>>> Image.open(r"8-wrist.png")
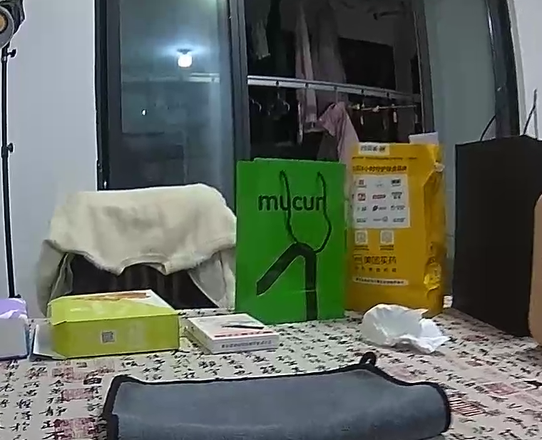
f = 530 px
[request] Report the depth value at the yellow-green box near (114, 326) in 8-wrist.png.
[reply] 66.9 centimetres
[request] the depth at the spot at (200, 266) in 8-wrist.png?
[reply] 169.7 centimetres
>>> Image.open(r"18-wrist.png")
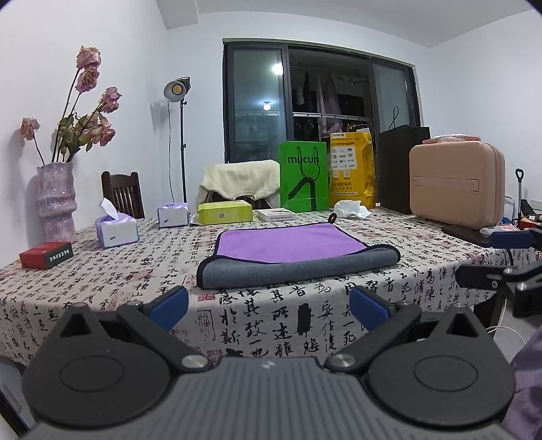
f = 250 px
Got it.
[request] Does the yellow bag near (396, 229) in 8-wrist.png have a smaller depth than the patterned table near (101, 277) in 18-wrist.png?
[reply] nope
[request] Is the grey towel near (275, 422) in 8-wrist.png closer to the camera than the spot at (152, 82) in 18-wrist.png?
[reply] yep
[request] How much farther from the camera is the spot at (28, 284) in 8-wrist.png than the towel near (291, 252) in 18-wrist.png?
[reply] 147.0 centimetres
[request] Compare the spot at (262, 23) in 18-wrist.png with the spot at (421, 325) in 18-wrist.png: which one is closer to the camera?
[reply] the spot at (421, 325) in 18-wrist.png
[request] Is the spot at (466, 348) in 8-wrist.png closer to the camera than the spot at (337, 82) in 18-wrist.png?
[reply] yep
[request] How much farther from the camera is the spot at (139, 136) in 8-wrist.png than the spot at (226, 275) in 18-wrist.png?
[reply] 204.1 centimetres
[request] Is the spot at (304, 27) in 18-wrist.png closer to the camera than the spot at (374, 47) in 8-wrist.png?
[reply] yep
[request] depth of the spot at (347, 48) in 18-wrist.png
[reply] 226.4 centimetres
